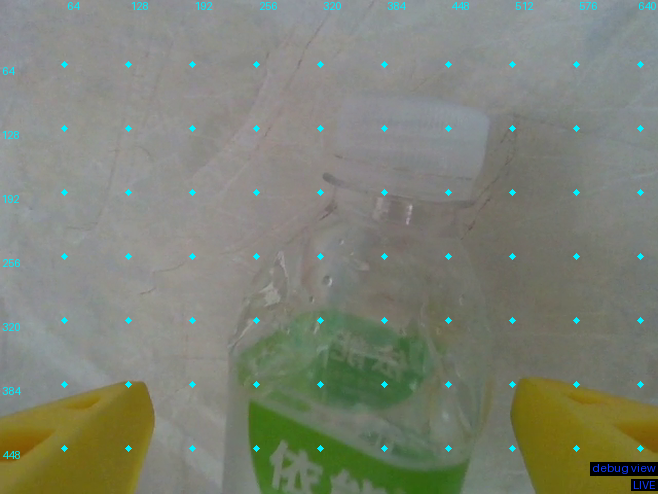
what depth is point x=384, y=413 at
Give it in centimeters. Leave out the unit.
7.7
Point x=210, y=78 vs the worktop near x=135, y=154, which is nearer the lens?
point x=210, y=78
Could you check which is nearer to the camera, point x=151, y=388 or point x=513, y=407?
point x=513, y=407
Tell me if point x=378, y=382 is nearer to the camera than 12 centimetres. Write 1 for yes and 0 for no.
1
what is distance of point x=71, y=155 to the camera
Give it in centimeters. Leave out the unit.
17.5
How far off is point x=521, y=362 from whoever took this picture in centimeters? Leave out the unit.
11.6
